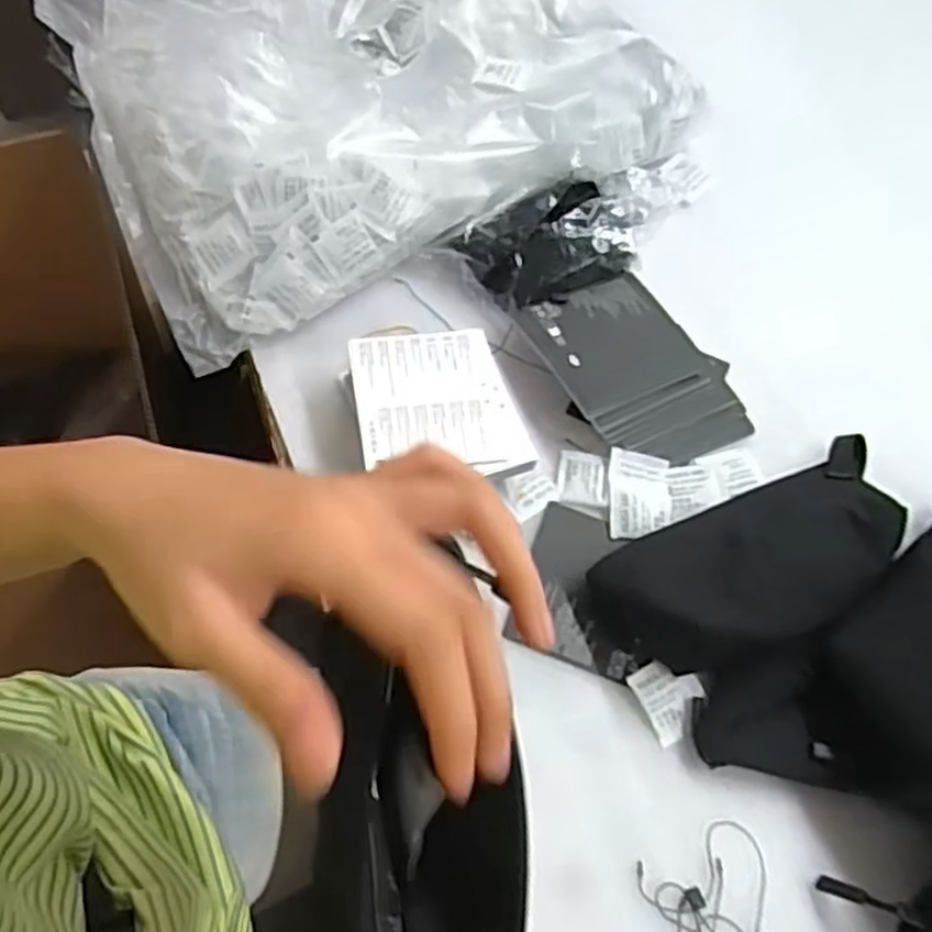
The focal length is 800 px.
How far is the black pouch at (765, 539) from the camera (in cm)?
47.6
